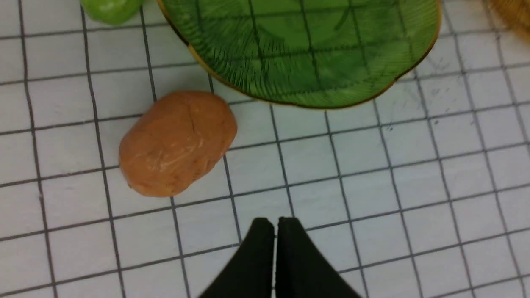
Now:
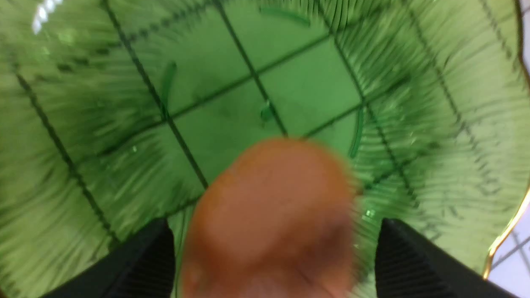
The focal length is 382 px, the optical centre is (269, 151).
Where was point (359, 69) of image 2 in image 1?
out of view
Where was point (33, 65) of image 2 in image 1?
out of view
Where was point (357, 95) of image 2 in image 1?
[347, 2]
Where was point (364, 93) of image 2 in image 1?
[352, 2]
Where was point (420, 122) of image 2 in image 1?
[379, 28]
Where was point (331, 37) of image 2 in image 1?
out of view
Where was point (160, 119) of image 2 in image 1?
out of view
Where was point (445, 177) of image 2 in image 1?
[384, 58]
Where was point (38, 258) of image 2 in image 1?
out of view
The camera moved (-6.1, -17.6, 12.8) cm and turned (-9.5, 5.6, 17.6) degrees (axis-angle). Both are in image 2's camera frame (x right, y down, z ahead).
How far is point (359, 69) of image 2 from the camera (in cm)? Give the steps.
Same point in image 1: out of view, so can't triangulate
Estimated depth ≈ 20.3 cm
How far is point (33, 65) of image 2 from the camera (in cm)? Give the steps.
Same point in image 1: out of view, so can't triangulate
Estimated depth ≈ 15.5 cm
